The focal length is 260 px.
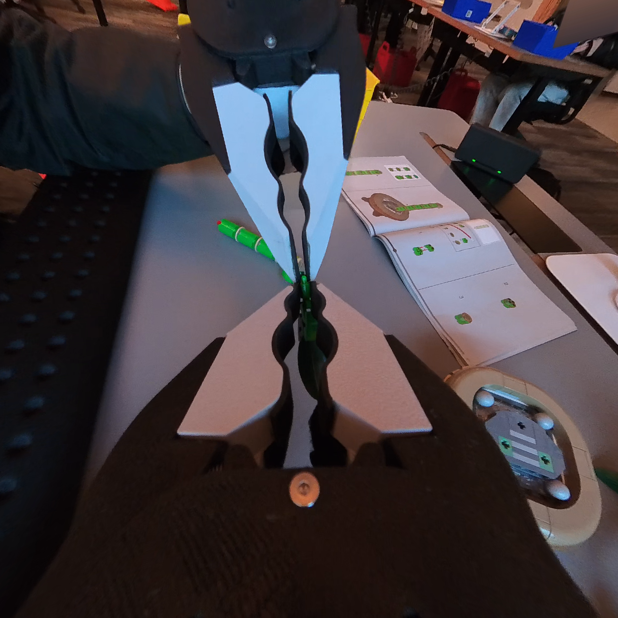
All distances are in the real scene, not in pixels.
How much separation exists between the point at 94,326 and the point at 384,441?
0.227 m

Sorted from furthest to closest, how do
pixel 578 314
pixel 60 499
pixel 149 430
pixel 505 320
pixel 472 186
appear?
1. pixel 472 186
2. pixel 578 314
3. pixel 505 320
4. pixel 60 499
5. pixel 149 430

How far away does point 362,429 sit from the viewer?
0.066 meters

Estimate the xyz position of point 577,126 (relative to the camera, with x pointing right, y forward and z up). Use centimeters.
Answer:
(357.9, 345.5, 242.6)

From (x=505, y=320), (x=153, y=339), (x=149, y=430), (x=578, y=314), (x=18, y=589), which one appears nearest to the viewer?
(x=149, y=430)

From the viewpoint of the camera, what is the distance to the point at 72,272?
21.6 cm

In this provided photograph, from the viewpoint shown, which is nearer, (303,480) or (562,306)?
(303,480)

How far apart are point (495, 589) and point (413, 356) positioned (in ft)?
0.179

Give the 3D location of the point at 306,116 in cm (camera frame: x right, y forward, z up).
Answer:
(-0.1, 13.0, 9.6)

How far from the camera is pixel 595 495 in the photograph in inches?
5.92

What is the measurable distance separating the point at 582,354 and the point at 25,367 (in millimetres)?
495

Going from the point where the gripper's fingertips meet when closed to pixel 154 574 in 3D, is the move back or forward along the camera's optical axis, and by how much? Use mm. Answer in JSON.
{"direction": "back", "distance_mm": 113}

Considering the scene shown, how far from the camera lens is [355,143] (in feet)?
1.598

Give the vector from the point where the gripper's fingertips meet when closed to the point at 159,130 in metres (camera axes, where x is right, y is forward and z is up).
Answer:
(-0.143, 0.097, 0.160)

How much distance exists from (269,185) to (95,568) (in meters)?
0.137

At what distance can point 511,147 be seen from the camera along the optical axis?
45.9 cm

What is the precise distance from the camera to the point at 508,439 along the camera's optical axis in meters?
0.160

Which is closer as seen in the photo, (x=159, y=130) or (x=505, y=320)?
(x=159, y=130)

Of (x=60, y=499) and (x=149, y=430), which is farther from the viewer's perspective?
(x=60, y=499)

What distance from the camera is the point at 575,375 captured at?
26.3 centimetres

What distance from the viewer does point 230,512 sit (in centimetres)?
4.7

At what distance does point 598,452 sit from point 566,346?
0.108 metres

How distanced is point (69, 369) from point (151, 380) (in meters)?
0.050

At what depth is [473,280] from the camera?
31.6 centimetres

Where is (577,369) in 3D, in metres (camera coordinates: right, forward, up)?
(0.277, 0.267, -0.063)

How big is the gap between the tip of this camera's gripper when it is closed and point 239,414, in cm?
9.6

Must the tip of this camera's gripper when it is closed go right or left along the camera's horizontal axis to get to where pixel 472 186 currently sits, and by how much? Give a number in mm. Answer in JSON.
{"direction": "right", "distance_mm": 298}
